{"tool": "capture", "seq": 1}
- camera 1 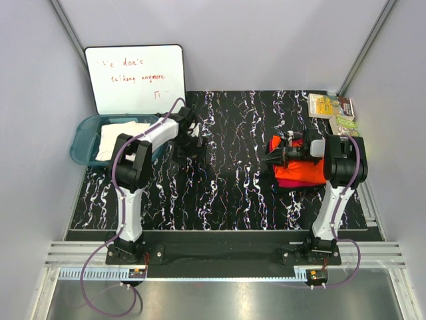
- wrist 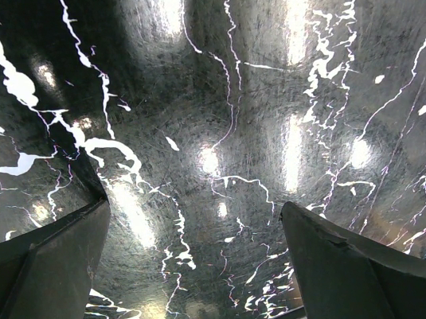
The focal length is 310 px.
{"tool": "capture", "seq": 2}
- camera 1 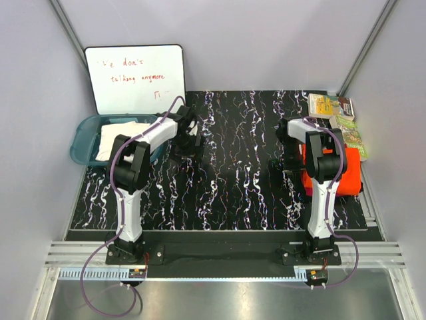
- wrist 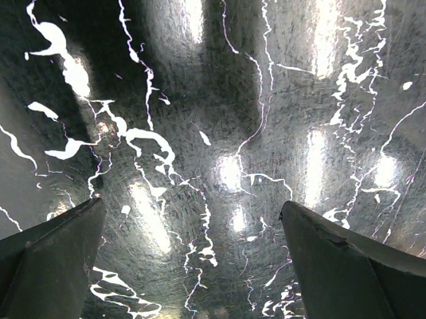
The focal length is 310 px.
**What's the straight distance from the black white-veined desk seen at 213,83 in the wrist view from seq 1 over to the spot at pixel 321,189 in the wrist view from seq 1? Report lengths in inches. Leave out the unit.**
4.5

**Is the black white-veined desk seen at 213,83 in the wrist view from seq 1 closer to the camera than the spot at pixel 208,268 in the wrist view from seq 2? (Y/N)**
Y

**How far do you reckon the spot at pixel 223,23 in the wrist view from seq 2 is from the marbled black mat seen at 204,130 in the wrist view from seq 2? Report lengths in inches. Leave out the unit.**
1.9

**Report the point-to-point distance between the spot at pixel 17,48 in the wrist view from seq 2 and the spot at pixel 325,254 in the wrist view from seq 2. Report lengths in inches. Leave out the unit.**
4.9

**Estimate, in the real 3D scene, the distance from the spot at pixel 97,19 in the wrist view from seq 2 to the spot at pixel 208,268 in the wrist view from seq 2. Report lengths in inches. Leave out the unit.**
7.0

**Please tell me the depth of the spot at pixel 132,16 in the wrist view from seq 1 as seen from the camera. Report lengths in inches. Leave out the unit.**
3.8

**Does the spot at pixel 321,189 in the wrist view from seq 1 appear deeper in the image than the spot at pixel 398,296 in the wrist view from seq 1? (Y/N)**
Y

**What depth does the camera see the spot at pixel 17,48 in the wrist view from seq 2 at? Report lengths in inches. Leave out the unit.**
4.0

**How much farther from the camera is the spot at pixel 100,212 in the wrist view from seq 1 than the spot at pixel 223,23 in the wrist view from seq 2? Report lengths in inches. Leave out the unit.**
1.0

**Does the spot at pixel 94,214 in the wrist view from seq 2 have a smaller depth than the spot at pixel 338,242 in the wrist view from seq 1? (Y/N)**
N

